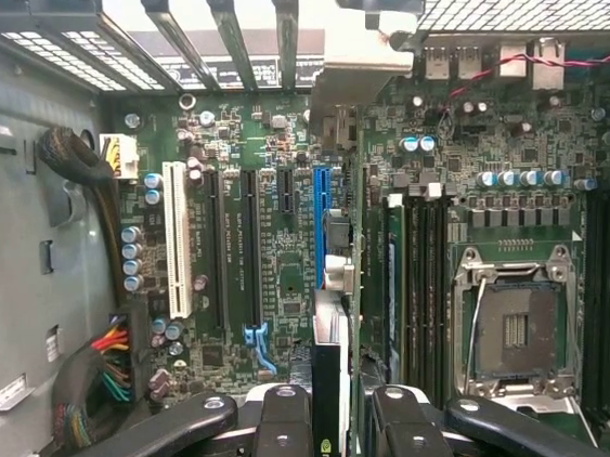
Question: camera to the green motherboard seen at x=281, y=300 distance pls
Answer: 9.9 inches

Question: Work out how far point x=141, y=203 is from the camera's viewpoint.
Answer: 9.6 inches

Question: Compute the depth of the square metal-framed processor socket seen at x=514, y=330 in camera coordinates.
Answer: 10.1 inches

